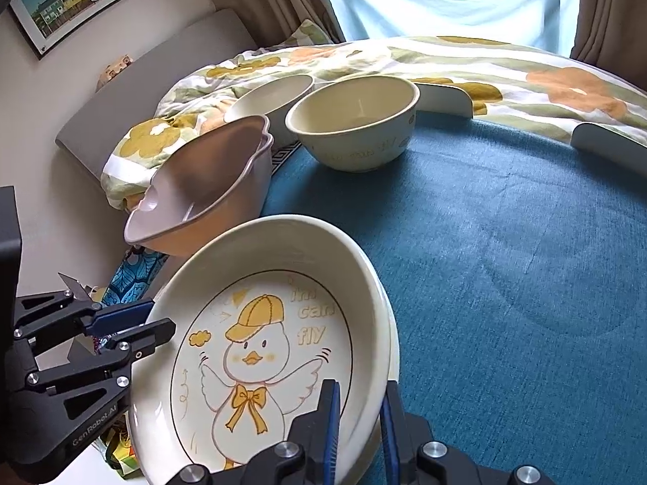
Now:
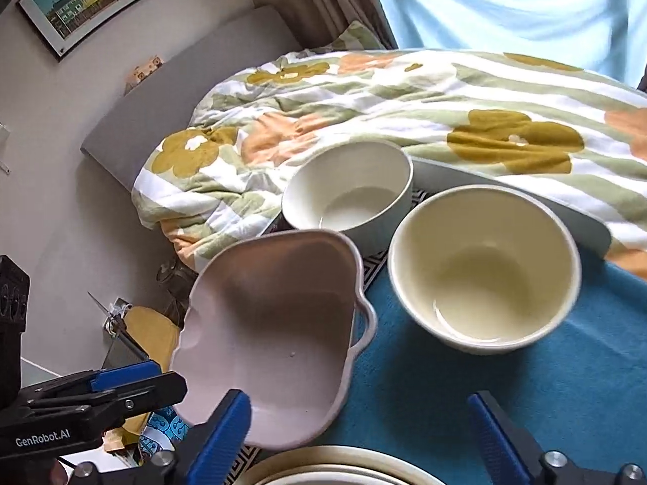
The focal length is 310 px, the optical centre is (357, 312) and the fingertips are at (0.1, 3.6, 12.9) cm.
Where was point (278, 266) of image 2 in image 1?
[220, 152]
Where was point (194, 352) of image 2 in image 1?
[150, 214]
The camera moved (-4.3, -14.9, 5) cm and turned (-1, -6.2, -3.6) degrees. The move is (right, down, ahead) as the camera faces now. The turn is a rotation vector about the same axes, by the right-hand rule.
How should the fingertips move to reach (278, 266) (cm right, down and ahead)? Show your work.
Same point in image 1: (220, 152)
Lens distortion: too large to triangulate
Depth ≈ 24.2 cm
Right of the camera ≈ -6.4 cm
Down from the camera ≈ -3.7 cm
From the fingertips = (right, down, depth) - fingertips = (-6.4, -3.7, 24.2) - (0.1, 3.6, 12.9) = (-6.5, -7.3, 11.3) cm
Between the fingers? no
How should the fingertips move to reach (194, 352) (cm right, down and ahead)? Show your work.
Same point in image 1: (150, 214)
Lens distortion: too large to triangulate
Depth ≈ 22.6 cm
Right of the camera ≈ -13.3 cm
Down from the camera ≈ 3.3 cm
From the fingertips = (right, down, depth) - fingertips = (-13.3, 3.3, 22.6) - (0.1, 3.6, 12.9) = (-13.4, -0.3, 9.7) cm
Between the fingers? no
